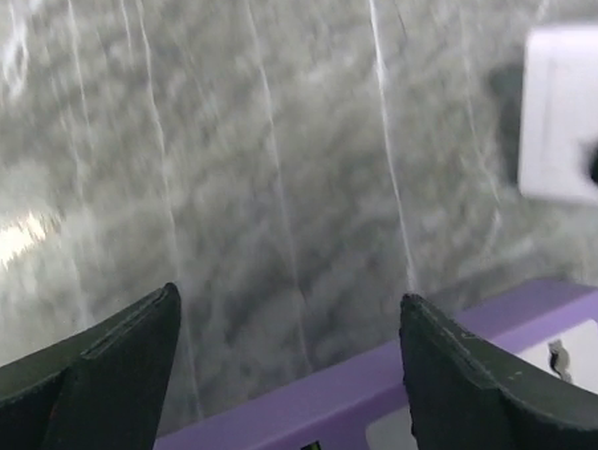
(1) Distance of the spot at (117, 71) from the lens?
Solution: 15.2 centimeters
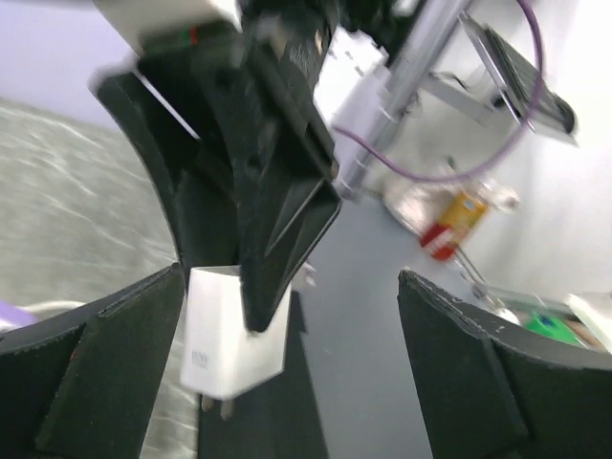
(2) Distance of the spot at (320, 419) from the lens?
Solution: 36.1 centimeters
